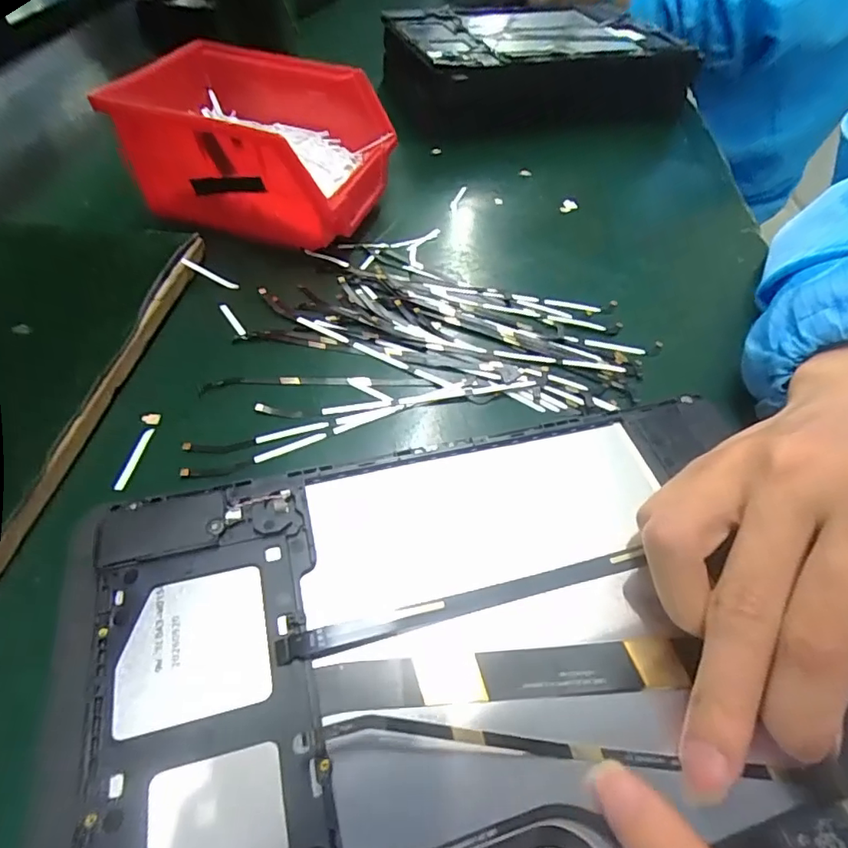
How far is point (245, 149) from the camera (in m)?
0.300
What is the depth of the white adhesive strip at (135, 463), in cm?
22.7
